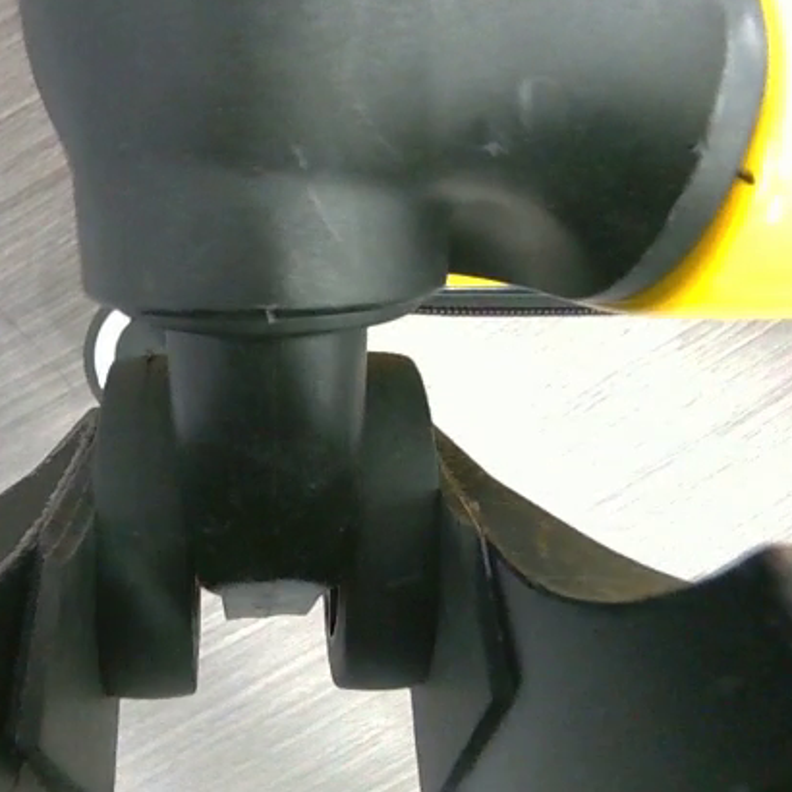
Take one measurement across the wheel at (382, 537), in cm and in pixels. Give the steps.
True size ≈ 4.4 cm
Opposite edges: (379, 689), (386, 357)
Apparent size = √((386 - 379)² + (689 - 357)²) = 332 px
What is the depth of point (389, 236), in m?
0.076
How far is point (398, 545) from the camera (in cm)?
8.4
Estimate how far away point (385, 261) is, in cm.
7.7
